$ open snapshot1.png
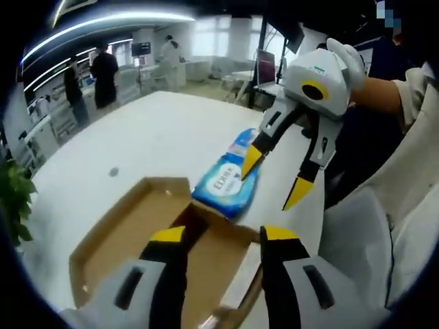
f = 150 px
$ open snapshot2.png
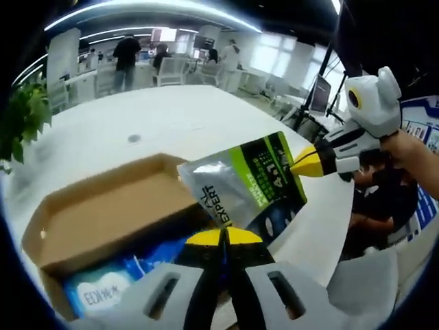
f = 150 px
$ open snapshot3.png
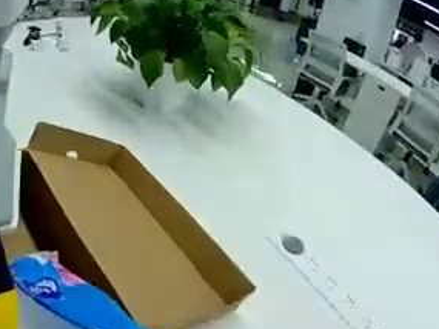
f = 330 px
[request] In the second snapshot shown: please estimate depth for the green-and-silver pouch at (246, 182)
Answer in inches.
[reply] Looking through the camera, the green-and-silver pouch at (246, 182) is about 6.0 inches away.
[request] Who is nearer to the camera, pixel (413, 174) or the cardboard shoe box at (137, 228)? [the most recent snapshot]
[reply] When pixel (413, 174) and the cardboard shoe box at (137, 228) are compared by distance to the camera, the closer is the cardboard shoe box at (137, 228).
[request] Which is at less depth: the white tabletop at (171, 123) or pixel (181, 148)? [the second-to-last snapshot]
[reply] In the depth comparison of the white tabletop at (171, 123) and pixel (181, 148), the closer one is pixel (181, 148).
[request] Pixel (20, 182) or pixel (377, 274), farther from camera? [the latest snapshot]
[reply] Measured from the camera, the farther of pixel (20, 182) and pixel (377, 274) is pixel (377, 274).
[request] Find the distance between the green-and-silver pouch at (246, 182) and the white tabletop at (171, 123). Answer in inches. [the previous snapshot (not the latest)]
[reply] The segment joining the green-and-silver pouch at (246, 182) and the white tabletop at (171, 123) has a length of 15.8 inches.
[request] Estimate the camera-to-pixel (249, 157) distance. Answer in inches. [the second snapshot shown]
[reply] The camera sees pixel (249, 157) at a depth of 6.6 inches.
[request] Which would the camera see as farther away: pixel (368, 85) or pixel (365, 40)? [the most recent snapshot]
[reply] Of the two, pixel (368, 85) and pixel (365, 40), the farther is pixel (365, 40).
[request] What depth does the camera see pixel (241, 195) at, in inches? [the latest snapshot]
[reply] Looking through the camera, pixel (241, 195) is about 22.0 inches away.
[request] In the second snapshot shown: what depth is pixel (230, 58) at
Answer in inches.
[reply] Relative to the camera, pixel (230, 58) sits at a depth of 111.9 inches.
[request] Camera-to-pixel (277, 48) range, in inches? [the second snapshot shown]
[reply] The range from the camera to pixel (277, 48) is 138.1 inches.
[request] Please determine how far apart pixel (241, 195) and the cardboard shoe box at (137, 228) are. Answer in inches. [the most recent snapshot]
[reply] The direct distance between pixel (241, 195) and the cardboard shoe box at (137, 228) works out to 9.0 inches.
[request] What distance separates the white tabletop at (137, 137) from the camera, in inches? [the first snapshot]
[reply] From where the picture was taken, the white tabletop at (137, 137) is about 19.6 inches away.
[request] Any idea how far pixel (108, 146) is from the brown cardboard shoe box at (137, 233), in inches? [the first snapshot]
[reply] The vector from pixel (108, 146) to the brown cardboard shoe box at (137, 233) has a length of 16.7 inches.
